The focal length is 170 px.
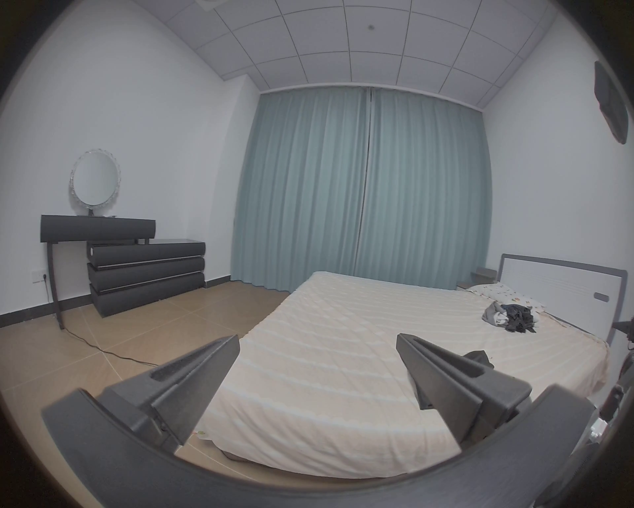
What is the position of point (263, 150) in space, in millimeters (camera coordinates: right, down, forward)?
(-717, -1398, 2062)

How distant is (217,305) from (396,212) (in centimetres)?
210.7

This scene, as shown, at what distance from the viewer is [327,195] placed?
1.93 m

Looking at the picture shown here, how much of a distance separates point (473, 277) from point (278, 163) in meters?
2.87

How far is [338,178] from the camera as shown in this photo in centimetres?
189.2

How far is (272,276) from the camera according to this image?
2.16 m

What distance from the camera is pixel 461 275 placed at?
1.70 m

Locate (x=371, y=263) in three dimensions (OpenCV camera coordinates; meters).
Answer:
(0.628, 0.108, 1.895)

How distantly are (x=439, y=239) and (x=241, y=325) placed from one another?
7.173ft

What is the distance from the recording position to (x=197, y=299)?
1485mm

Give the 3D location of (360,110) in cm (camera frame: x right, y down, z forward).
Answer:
(56.3, -183.3, 175.5)

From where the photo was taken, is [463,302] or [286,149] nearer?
[463,302]

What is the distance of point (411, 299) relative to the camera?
3.514ft

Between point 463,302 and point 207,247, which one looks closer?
point 463,302

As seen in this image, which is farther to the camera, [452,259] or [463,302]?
[452,259]

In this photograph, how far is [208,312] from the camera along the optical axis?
4.278 ft

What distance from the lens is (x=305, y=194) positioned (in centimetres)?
197.9

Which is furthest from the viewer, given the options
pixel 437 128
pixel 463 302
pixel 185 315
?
pixel 437 128

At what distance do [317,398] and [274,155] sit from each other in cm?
242.5

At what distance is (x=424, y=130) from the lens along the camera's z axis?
5.337ft

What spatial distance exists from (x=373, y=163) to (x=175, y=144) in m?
2.24

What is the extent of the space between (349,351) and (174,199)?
2158 millimetres

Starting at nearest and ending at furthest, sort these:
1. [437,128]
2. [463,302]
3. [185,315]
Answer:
[463,302], [185,315], [437,128]
